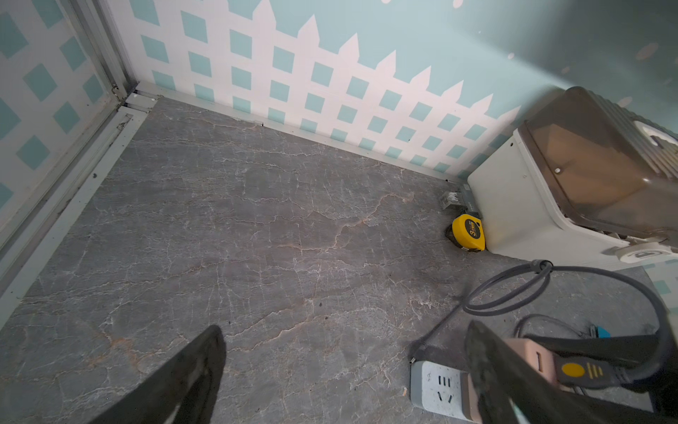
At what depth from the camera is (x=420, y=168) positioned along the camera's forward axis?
0.516 meters

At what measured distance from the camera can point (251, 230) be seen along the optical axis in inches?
12.13

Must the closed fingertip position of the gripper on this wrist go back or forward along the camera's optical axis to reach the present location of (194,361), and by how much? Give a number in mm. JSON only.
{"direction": "back", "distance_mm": 18}

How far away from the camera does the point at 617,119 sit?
12.45 inches

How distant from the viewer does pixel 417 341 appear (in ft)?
1.027

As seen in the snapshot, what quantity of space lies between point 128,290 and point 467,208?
496 mm

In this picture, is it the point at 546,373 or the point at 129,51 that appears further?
the point at 129,51

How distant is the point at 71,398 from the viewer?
0.639 feet

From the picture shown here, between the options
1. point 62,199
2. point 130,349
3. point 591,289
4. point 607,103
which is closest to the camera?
point 130,349

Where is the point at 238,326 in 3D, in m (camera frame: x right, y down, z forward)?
(-0.112, 0.122, 0.255)

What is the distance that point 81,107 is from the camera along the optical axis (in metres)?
0.327

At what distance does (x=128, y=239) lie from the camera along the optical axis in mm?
258

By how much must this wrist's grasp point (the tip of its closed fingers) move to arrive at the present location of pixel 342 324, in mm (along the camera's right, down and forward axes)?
(0, 86, 196)

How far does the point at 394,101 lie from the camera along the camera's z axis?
40.2 centimetres

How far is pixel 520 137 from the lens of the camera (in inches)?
15.46

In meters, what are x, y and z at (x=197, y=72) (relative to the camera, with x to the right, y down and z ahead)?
(-0.228, -0.195, 0.370)

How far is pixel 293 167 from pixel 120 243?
8.80 inches

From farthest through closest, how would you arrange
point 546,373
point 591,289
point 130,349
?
point 591,289, point 130,349, point 546,373

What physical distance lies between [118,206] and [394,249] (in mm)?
357

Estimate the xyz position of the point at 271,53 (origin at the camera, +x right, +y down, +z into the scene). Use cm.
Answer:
(-10.4, -20.8, 34.6)

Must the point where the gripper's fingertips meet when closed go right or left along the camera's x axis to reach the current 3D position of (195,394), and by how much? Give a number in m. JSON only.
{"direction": "left", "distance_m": 0.051}

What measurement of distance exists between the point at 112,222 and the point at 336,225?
263 millimetres

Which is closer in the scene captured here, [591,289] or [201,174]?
[201,174]

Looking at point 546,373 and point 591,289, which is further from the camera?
point 591,289

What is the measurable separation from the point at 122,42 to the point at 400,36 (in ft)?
1.290

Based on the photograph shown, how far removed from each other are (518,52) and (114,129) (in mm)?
572

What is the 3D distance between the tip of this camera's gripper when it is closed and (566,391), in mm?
186
